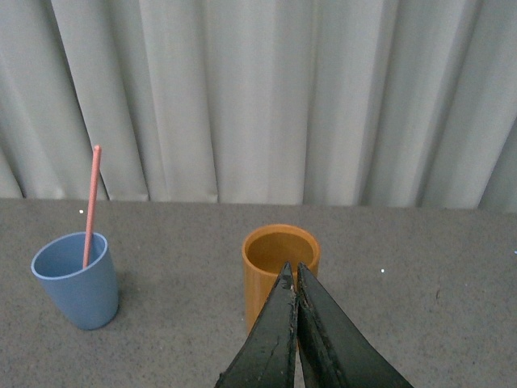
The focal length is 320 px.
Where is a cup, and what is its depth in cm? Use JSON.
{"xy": [85, 294], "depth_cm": 36.1}
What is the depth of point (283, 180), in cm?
61.6
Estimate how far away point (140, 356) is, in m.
0.369
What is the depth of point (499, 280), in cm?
46.6
